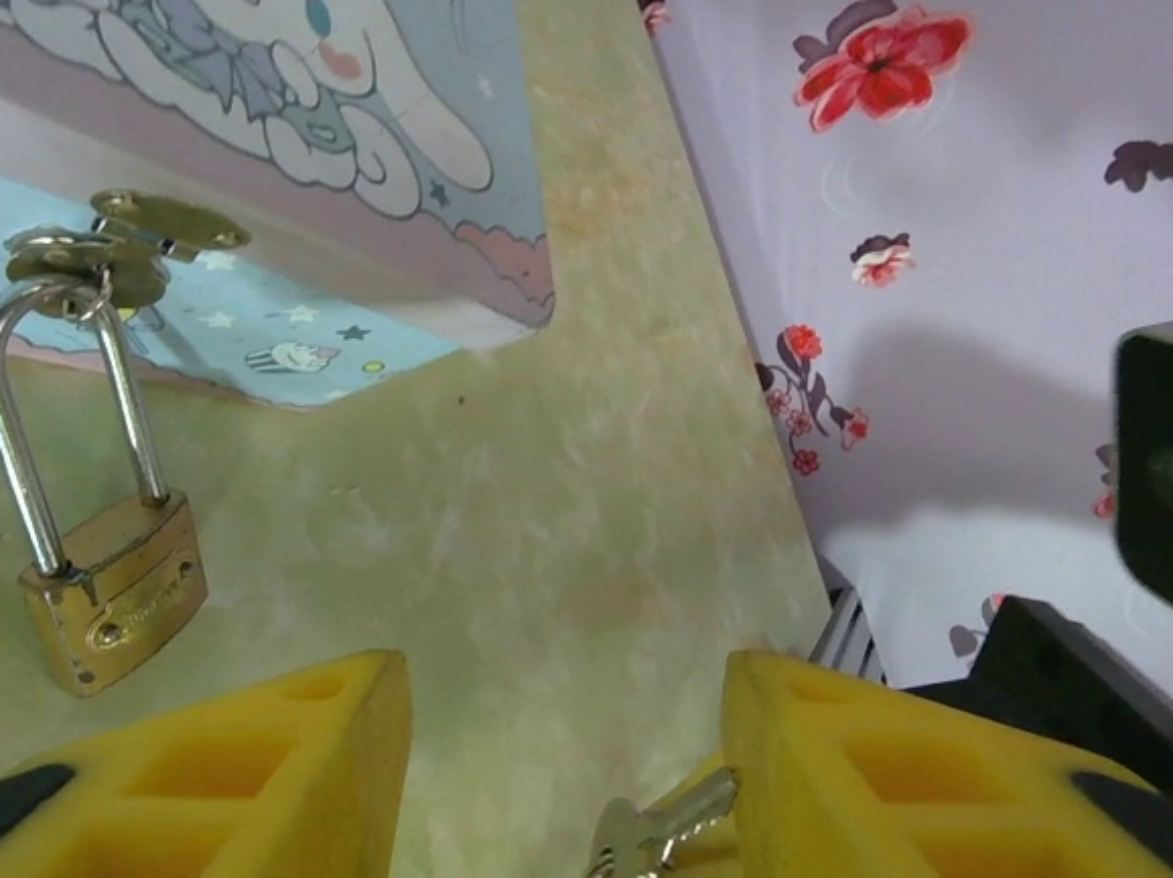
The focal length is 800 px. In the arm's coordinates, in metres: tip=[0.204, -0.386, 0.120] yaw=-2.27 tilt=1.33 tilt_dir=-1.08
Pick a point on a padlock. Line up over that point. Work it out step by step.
Padlock: pixel (110, 595)
Spot straight below the gripper: (84, 729)
Offset right in the picture ~ -0.013 m, after correcting for the viewing angle (in raw pixels, the point is right of the landing spot)
Offset up in the picture ~ 0.017 m
Picture right, in the arm's axes = (cos(yaw), sin(yaw)) = (cos(-2.27), sin(-2.27)) = (-0.644, -0.765)
Picture up, in the arm's axes = (-sin(yaw), cos(yaw)) = (0.765, -0.644)
Move = offset right * picture right + offset up * picture up = -0.013 * (-0.644, -0.765) + 0.017 * (0.765, -0.644) = (0.021, -0.001) m
Goal = tip + move = (0.204, -0.386) + (0.021, -0.001) = (0.225, -0.387) m
Distance to move = sqrt(0.021**2 + (-0.001)**2) = 0.021 m
Lined up before moving (within 0.02 m)? 0.021 >= 0.02, so no
